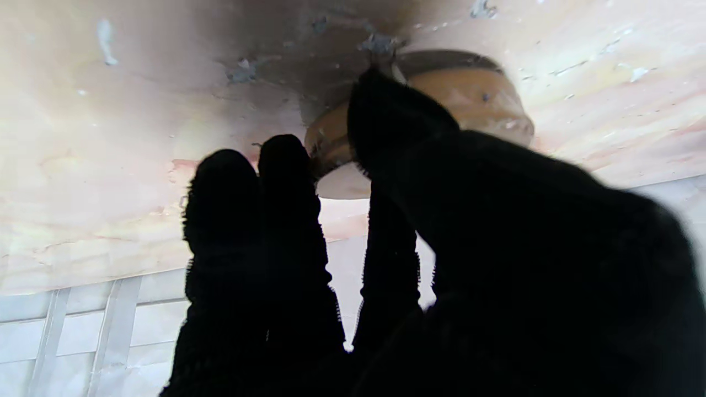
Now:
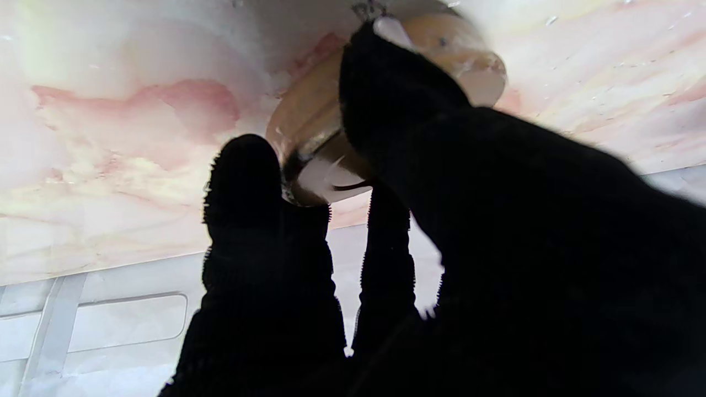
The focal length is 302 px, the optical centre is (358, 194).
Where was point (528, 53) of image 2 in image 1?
[550, 115]
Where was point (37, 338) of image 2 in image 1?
[103, 334]
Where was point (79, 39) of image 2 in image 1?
[218, 133]
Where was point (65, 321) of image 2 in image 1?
[126, 319]
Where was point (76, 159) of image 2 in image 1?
[178, 199]
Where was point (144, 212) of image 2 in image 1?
hidden
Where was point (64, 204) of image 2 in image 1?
[152, 228]
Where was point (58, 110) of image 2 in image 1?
[182, 171]
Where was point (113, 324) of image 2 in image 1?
[168, 321]
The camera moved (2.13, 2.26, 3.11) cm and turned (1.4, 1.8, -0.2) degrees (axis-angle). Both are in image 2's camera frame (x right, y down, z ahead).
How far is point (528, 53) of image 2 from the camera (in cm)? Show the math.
Same point in image 1: (550, 115)
Lens distortion: small
Corrected for the turn = (550, 115) rotated by (-1.4, -1.8, 0.2) degrees = (536, 125)
Parallax in y = 125 - 53 = 72 px
Pixels from centre = 125 - 194 = -69 px
Depth = (focal length * move down - pixels from centre * move ahead) / parallax = (302 * 2.26 - (-69) * 3.11) / 72 = (682.52 - (-214.59)) / 72 = 897.11 / 72 = 12.5 cm
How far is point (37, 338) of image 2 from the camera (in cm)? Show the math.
Same point in image 1: (103, 334)
Lens distortion: too large to triangulate
Depth ≈ 31.5 cm
